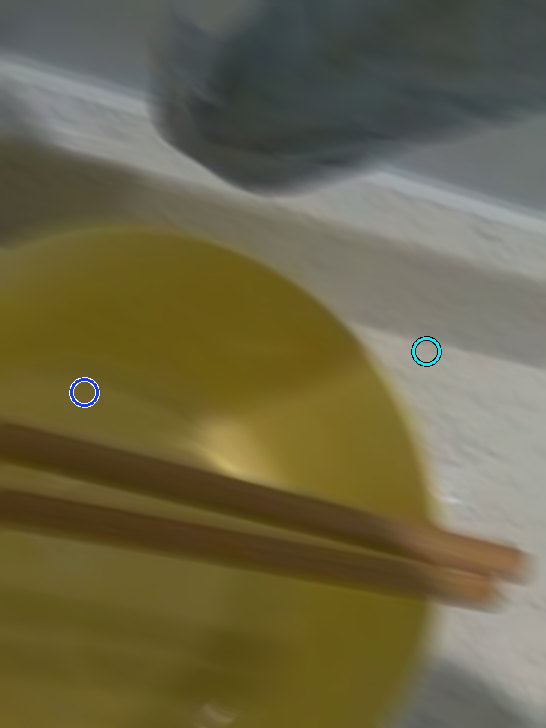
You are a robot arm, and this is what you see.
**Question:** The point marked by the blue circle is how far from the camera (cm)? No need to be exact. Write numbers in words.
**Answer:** Twenty-five centimetres.

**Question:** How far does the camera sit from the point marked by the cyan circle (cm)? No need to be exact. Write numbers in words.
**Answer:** Thirty-two centimetres.

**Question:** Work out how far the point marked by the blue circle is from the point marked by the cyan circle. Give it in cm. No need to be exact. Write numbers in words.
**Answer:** Ten centimetres.

